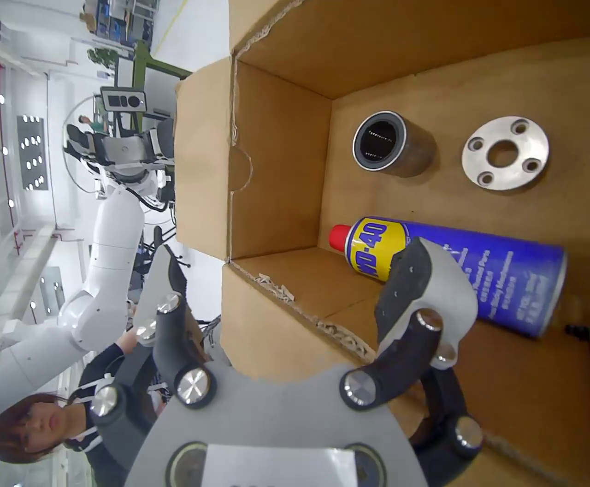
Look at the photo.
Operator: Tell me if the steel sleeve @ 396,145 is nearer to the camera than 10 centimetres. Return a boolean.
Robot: false
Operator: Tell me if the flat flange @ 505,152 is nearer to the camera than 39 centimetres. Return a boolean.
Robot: true
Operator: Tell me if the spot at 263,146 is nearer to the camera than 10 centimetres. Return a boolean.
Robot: false
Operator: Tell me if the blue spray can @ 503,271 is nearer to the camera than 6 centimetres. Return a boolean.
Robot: false
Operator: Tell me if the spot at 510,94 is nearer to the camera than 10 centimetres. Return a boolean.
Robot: false
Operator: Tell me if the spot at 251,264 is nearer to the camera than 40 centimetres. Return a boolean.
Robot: true
